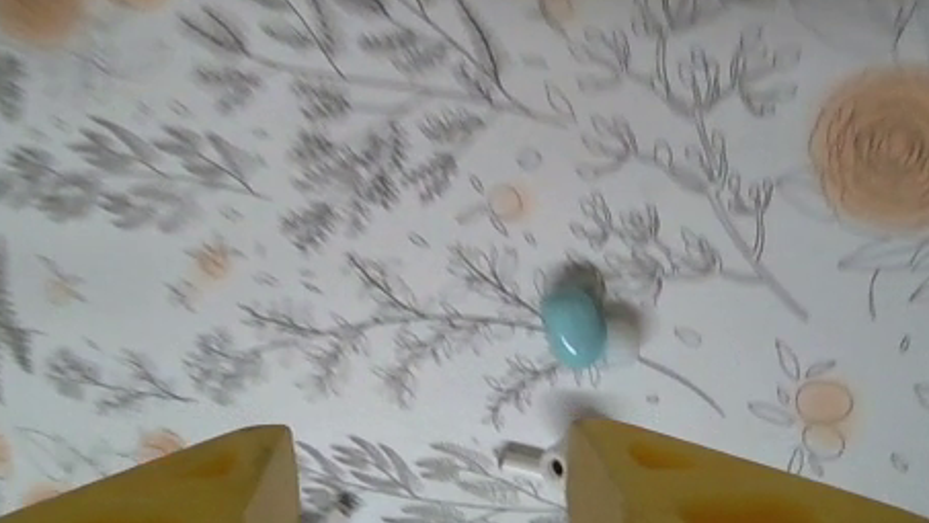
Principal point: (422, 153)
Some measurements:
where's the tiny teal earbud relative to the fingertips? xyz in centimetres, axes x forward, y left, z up (11.2, -3.7, -0.6)
